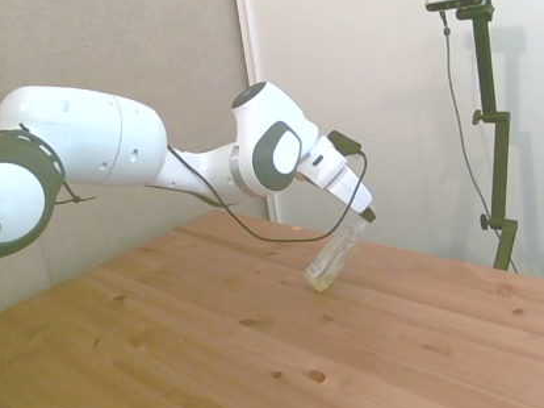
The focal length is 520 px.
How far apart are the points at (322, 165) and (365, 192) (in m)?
0.08
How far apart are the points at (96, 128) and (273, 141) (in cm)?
27.1
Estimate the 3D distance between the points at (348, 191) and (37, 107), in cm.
47.1
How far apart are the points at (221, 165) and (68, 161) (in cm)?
28.0
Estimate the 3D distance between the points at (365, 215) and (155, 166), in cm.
45.8
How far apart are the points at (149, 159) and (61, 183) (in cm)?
11.8
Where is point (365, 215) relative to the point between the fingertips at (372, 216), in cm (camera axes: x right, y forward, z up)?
-1.5, -2.0, 0.5
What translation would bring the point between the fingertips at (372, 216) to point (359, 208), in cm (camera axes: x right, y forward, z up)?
-4.3, -13.8, 3.0
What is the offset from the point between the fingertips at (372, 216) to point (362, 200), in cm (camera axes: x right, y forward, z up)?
-3.9, -14.0, 4.2
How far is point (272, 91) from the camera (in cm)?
80.5
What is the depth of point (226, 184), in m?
0.79
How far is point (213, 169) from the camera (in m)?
0.80
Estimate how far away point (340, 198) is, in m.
0.82
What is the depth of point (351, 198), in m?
0.83
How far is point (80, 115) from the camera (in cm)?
54.3
